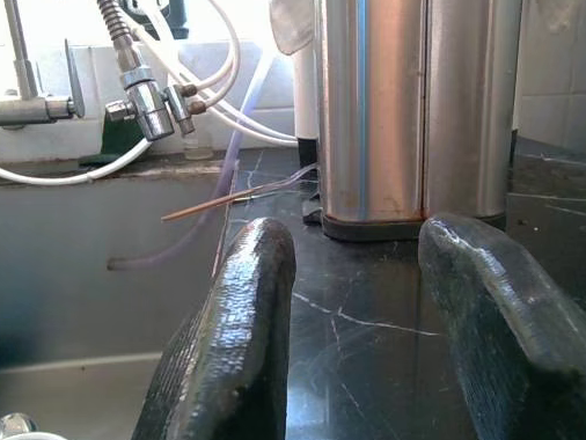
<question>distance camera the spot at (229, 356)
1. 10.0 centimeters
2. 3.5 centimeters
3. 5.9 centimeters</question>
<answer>3</answer>
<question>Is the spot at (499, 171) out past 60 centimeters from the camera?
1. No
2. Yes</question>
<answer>1</answer>
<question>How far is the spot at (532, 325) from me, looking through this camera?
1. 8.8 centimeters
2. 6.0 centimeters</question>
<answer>2</answer>
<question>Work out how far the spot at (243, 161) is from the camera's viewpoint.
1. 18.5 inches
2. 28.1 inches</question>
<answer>1</answer>
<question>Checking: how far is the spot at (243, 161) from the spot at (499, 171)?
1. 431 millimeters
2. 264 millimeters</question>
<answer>2</answer>
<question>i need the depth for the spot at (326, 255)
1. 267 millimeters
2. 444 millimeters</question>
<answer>1</answer>
